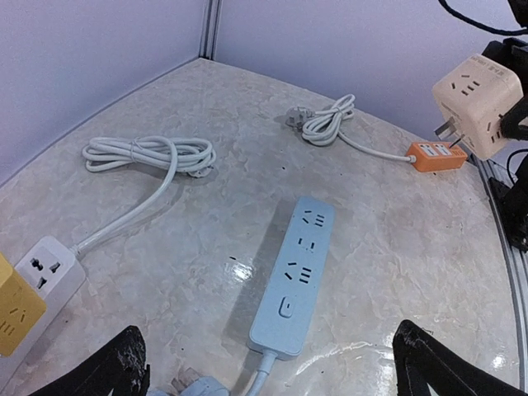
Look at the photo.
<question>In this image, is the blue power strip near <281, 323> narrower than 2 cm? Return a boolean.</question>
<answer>False</answer>
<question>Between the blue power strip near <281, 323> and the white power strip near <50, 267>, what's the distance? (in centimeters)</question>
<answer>The 3D distance between the blue power strip near <281, 323> and the white power strip near <50, 267> comes to 20.2 cm.</answer>
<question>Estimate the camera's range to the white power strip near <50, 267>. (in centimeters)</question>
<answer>Seen from the camera, the white power strip near <50, 267> lies at a depth of 19.9 cm.</answer>
